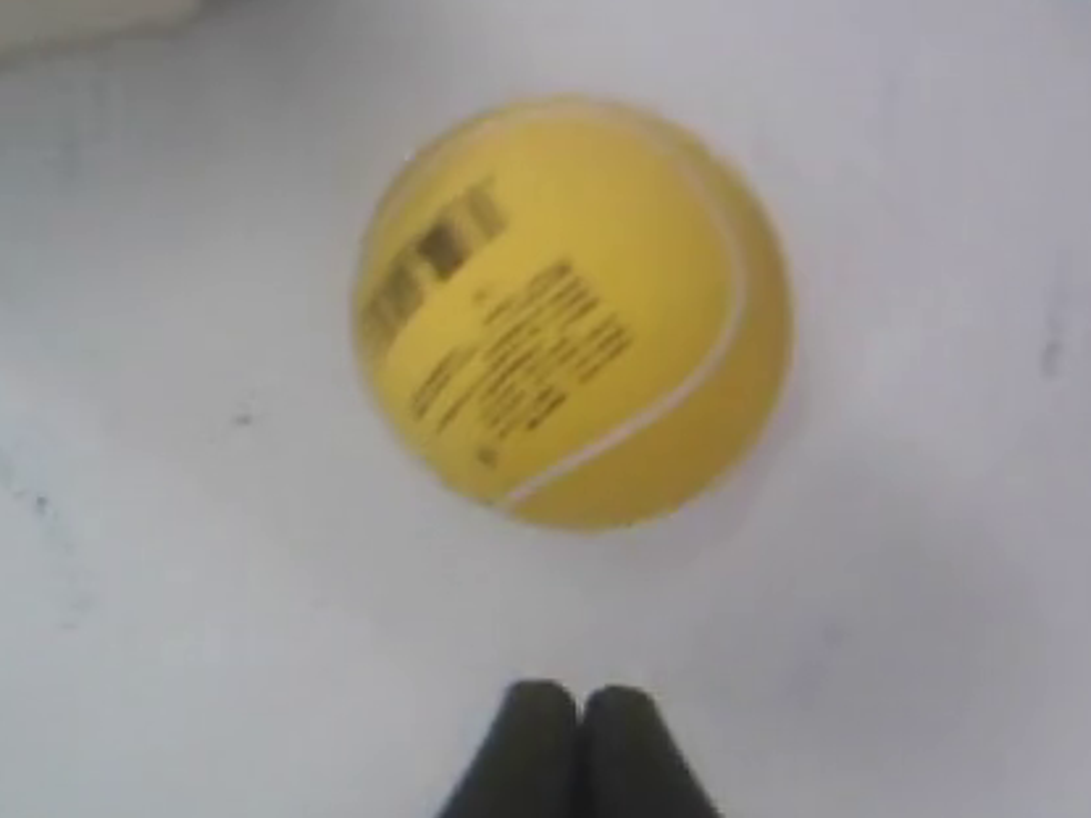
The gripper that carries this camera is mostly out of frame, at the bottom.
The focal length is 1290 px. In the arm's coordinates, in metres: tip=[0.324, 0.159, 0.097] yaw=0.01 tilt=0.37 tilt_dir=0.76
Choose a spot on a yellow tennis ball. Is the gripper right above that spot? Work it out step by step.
Yellow tennis ball: pixel (574, 309)
Spot straight below the gripper: (413, 577)
Offset right in the image ≈ 0.009 m
Offset up in the image ≈ 0.044 m
Image right, in the arm's axes = (cos(yaw), sin(yaw)) = (cos(0.01), sin(0.01)) = (1.000, 0.010)
Image up, in the arm's axes = (-sin(yaw), cos(yaw)) = (-0.010, 1.000)
Move = offset right × image right + offset up × image up = 0.009 × (1.000, 0.010) + 0.044 × (-0.010, 1.000) = (0.009, 0.044) m
Target = tip + move = (0.324, 0.159) + (0.009, 0.044) = (0.333, 0.203) m
Distance to move = √(0.009² + 0.044²) = 0.045 m
Lined up (within 0.02 m)? 0.045 ≥ 0.02, so no
